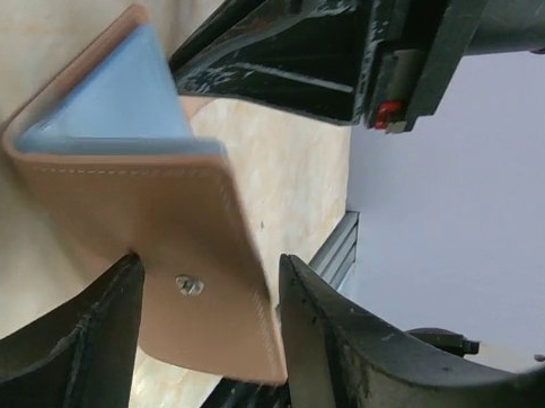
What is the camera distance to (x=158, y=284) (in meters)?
0.153

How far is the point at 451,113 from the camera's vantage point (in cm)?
62.1

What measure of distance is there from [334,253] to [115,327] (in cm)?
50.5

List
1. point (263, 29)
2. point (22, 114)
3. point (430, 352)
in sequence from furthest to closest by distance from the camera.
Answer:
point (263, 29) → point (22, 114) → point (430, 352)

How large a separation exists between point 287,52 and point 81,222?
0.098 metres

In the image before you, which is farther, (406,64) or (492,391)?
(406,64)

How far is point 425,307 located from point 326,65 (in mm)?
591

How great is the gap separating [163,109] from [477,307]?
604mm

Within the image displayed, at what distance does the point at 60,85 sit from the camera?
0.153 m

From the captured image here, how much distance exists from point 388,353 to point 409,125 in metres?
0.130

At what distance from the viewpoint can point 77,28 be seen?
6.21 inches

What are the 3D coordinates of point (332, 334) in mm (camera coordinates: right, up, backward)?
(10, -23, -88)

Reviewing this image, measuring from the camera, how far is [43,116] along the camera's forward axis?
14.6 cm

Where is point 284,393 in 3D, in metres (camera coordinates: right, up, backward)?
(0.009, -0.155, -0.401)

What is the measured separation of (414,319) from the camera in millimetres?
725

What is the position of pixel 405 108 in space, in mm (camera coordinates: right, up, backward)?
(48, 35, -186)

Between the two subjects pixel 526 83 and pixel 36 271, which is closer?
pixel 36 271

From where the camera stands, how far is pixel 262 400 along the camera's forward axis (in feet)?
1.216

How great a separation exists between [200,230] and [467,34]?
9.5 cm

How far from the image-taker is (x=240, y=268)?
0.134m

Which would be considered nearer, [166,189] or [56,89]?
[166,189]

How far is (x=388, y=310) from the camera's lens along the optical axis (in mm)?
738

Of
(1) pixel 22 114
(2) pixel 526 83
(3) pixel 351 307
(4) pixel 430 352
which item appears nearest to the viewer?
(4) pixel 430 352
